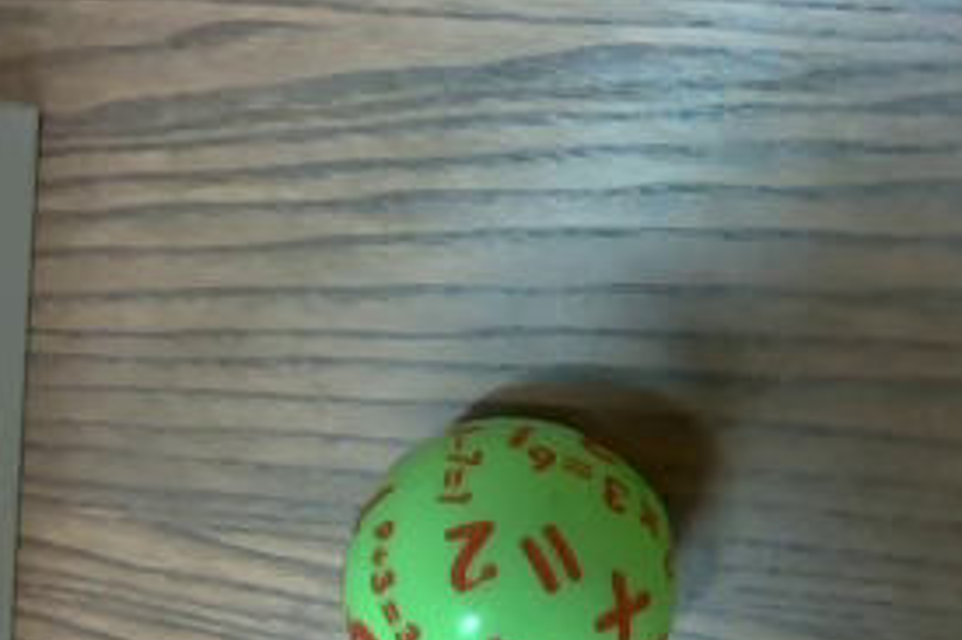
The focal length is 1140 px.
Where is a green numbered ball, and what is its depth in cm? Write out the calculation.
Location: (512, 533)
Edges: (344, 585), (673, 585)
Span in pixels = 673 − 344 = 329 px
Real span ≈ 6.1 cm
Distance = focal length × real span / span in pixels = 1140 × 6.1 / 329 = 21.1 cm
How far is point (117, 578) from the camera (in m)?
0.29
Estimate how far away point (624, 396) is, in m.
0.24
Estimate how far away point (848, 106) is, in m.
0.22
